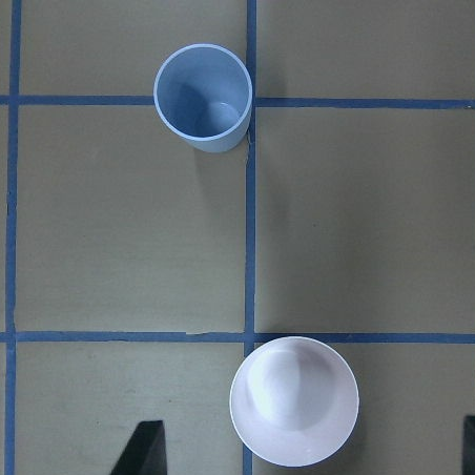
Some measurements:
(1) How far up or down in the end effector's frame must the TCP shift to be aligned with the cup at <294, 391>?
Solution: Down 4.7 inches
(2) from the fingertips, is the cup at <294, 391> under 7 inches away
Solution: No
